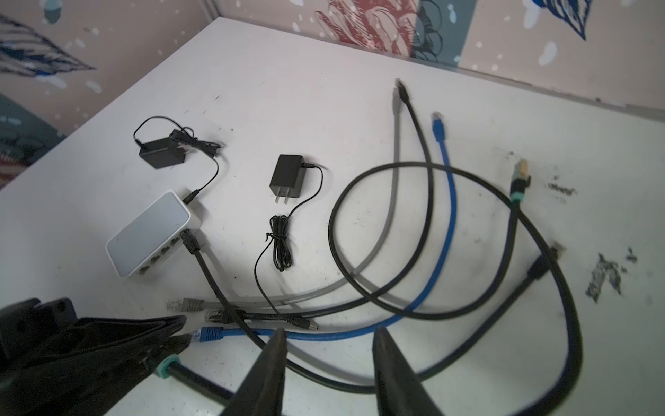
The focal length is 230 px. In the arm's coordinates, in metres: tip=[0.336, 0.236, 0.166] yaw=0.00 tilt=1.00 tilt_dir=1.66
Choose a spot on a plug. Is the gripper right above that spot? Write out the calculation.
Plug: at (287, 179)
Where the gripper would land: (350, 344)
Error right in the image ≈ -0.070 m
Error up in the image ≈ 0.173 m
Image right, in the arm's axes = (cos(yaw), sin(yaw)) = (cos(0.00), sin(0.00)) = (1.000, 0.000)
Image up, in the arm's axes = (-sin(yaw), cos(yaw)) = (0.000, 1.000)
Move = error right × image right + error up × image up = -0.070 × (1.000, 0.000) + 0.173 × (0.000, 1.000) = (-0.070, 0.173) m
Goal = tip + move = (0.336, 0.236) + (-0.070, 0.173) = (0.266, 0.409) m
Length of the move = √((-0.070)² + 0.173²) = 0.187 m
Lined up (within 0.02 m)? 0.187 ≥ 0.02, so no
